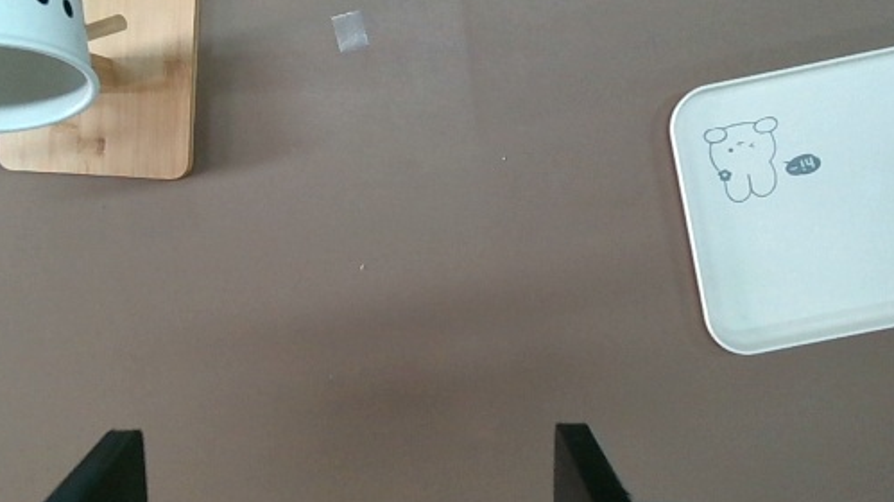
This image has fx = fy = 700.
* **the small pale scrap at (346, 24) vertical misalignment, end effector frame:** 15.3cm up.
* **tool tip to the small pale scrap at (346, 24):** 44.2cm.
